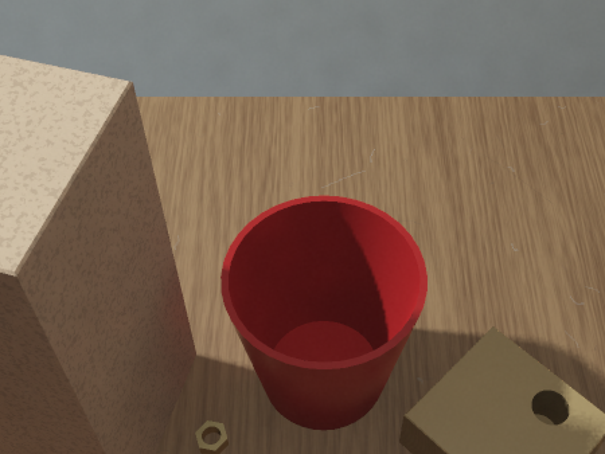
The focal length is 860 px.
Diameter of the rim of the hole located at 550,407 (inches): 0.6
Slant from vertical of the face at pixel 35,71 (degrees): 90
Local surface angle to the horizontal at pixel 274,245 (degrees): 81
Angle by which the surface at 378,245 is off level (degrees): 81
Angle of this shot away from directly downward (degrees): 37
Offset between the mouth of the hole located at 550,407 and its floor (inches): 1.0
